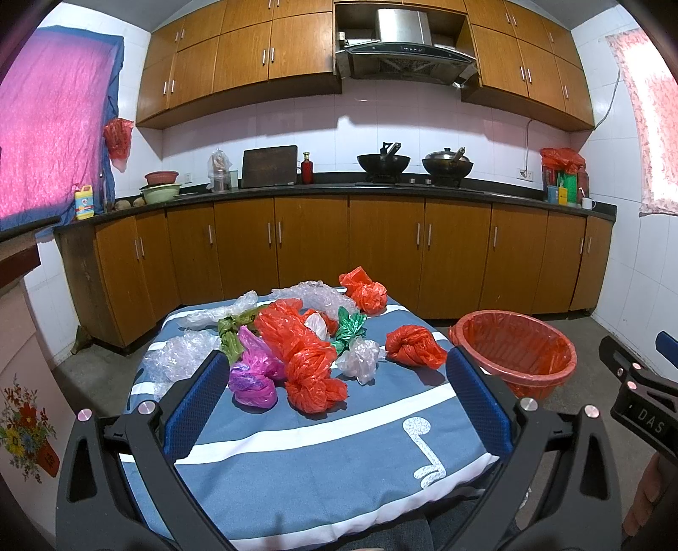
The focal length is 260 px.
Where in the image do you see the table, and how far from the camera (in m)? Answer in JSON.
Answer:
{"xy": [296, 458], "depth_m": 0.228}

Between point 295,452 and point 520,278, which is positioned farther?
point 520,278

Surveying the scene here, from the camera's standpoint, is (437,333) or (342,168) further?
(342,168)

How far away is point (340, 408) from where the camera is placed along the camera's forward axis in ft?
1.01

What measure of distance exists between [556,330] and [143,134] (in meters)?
2.71

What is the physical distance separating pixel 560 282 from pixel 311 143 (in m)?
1.93

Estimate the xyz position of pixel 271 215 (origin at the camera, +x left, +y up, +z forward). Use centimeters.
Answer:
(34.5, 31.0, 130.0)

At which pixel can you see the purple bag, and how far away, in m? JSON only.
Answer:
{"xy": [255, 378], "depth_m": 0.296}

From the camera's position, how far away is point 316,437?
25.9cm

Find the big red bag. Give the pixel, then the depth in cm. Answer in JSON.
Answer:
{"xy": [311, 365], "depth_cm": 28.9}

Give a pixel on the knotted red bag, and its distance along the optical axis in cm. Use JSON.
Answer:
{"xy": [416, 345], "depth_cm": 36.9}

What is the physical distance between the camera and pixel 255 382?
292 mm

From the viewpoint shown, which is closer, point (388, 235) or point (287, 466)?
point (287, 466)

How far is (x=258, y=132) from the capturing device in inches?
66.13

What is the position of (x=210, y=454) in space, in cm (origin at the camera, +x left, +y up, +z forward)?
(14.2, -20.0, 21.4)

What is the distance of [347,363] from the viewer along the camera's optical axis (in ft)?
1.17

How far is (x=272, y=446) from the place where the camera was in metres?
0.24

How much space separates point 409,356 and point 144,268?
1.49 m

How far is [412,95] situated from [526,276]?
143.0cm

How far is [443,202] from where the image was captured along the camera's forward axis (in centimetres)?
118.8

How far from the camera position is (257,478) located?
0.20 meters
